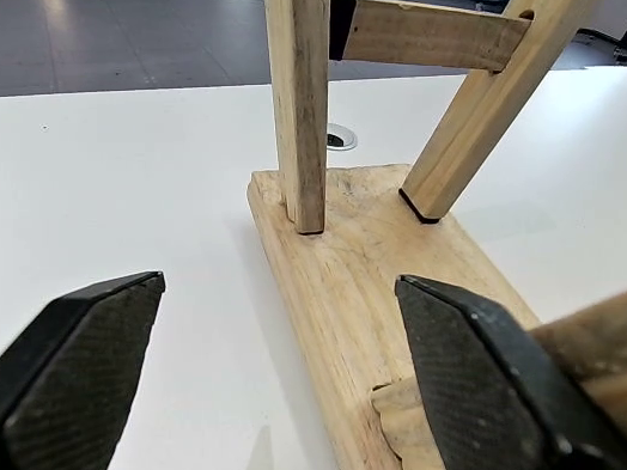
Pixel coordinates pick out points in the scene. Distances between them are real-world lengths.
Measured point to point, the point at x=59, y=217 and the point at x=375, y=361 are 0.240m apart.
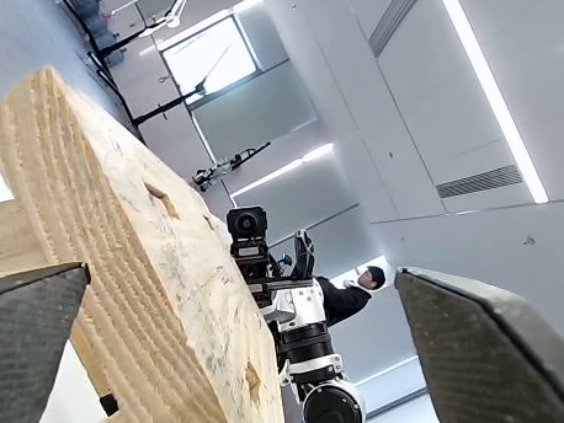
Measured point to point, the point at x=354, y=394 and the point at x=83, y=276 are 0.388m apart.
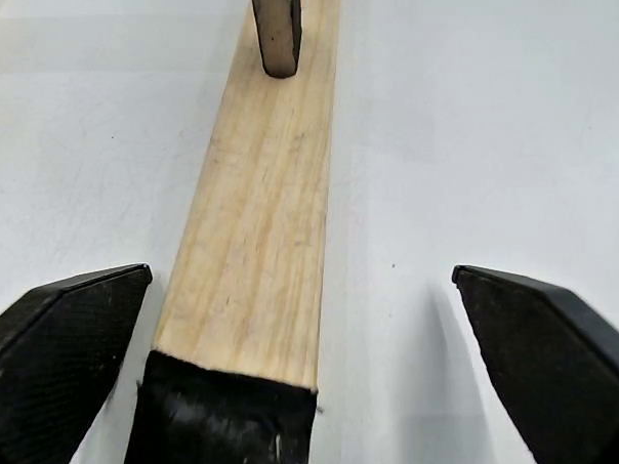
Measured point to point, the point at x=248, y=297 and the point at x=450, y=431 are 0.070m apart.
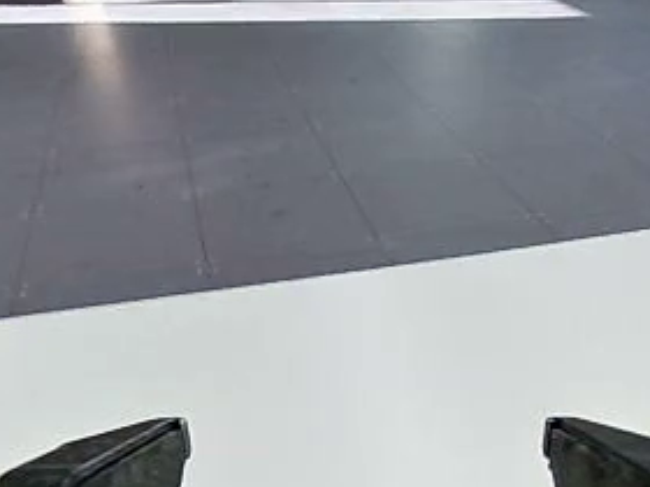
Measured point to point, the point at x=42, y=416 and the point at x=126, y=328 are 0.079m apart.
